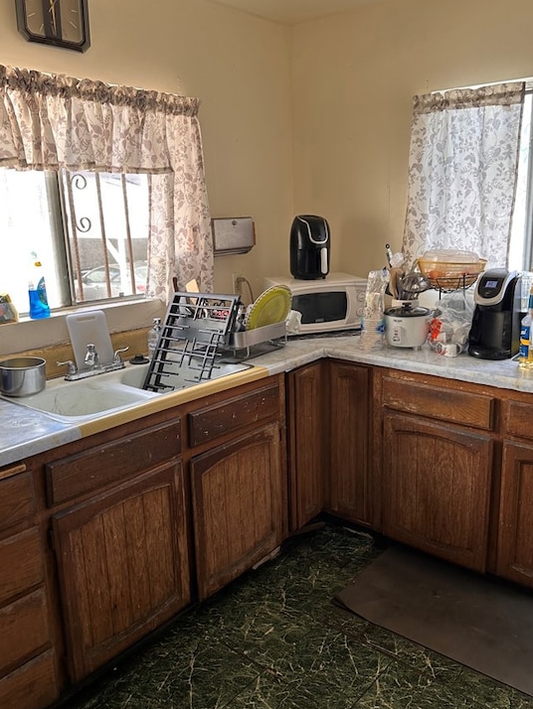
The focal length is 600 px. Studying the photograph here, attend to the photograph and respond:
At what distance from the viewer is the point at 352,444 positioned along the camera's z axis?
2553 millimetres

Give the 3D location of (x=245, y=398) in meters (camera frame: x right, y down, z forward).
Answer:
(-0.08, 0.16, 2.20)

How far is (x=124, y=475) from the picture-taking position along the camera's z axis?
1846 mm

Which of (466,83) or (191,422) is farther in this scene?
(466,83)

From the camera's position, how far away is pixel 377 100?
284 centimetres

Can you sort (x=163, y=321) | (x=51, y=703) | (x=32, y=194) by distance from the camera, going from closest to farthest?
1. (x=51, y=703)
2. (x=32, y=194)
3. (x=163, y=321)

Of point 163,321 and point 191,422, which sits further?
point 163,321

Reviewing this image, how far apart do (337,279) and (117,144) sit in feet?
3.80

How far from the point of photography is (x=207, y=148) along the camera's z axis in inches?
108

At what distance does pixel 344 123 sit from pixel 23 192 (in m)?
1.62

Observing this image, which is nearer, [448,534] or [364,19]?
[448,534]

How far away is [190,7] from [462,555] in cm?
255

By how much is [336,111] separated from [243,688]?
2566mm

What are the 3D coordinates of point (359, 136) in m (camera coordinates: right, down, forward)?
(0.47, -1.09, 2.94)

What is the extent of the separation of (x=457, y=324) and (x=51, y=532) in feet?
5.51

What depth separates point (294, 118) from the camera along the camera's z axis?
3151mm

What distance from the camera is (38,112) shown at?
2.05 meters

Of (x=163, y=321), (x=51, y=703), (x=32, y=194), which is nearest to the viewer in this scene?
(x=51, y=703)

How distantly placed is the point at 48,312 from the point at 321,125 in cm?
172

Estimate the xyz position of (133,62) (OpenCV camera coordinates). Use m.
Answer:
(-0.53, -1.18, 2.37)

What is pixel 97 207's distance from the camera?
2400 mm

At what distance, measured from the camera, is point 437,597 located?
224 cm

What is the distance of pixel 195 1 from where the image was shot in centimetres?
257
